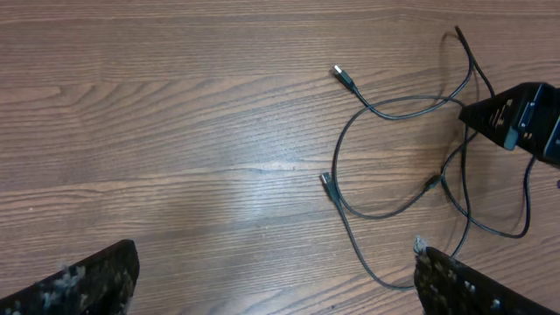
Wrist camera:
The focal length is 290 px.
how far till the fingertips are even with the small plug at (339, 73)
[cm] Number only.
34.5
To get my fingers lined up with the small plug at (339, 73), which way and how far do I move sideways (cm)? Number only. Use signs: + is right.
8.2
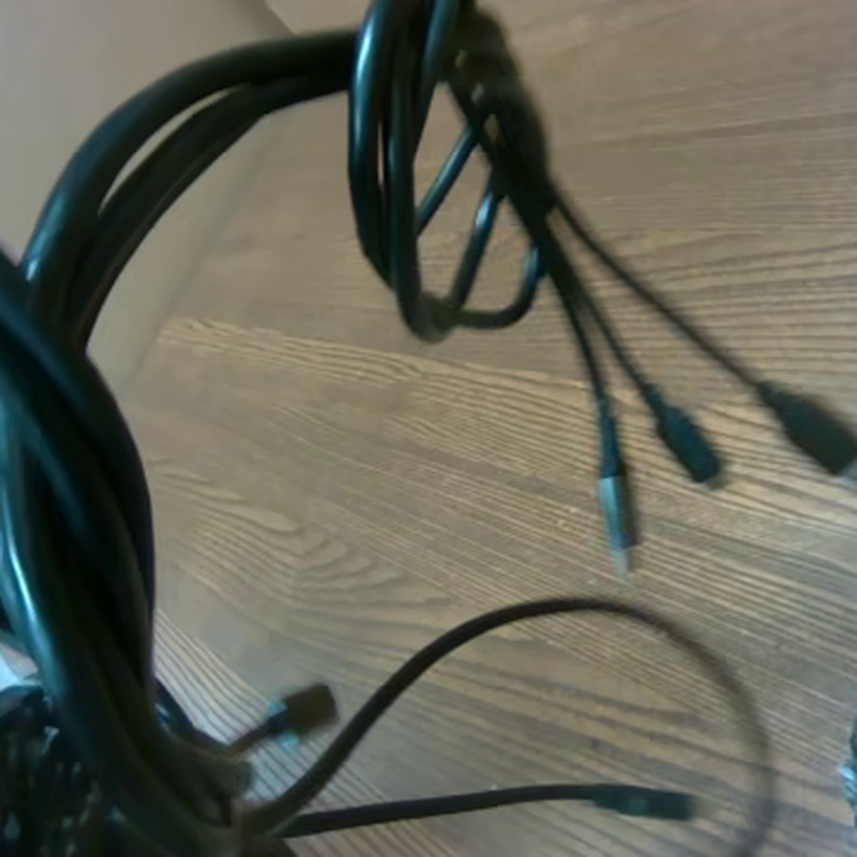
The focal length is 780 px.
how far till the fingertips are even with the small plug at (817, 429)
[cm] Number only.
29.7
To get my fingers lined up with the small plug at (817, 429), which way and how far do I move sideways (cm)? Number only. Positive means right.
17.0
